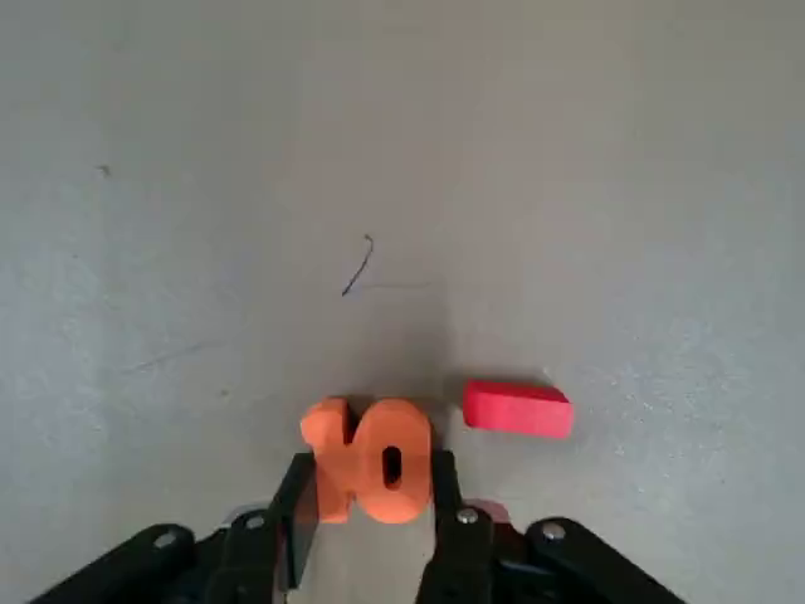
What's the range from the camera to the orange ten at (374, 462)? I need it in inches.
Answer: The camera is 5.8 inches from the orange ten at (374, 462).
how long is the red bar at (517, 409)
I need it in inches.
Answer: 1.3 inches.
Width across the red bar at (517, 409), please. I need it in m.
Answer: roughly 0.014 meters
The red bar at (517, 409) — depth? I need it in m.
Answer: About 0.144 meters from the camera.
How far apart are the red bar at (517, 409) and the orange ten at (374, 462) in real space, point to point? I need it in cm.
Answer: ~4.6 centimeters
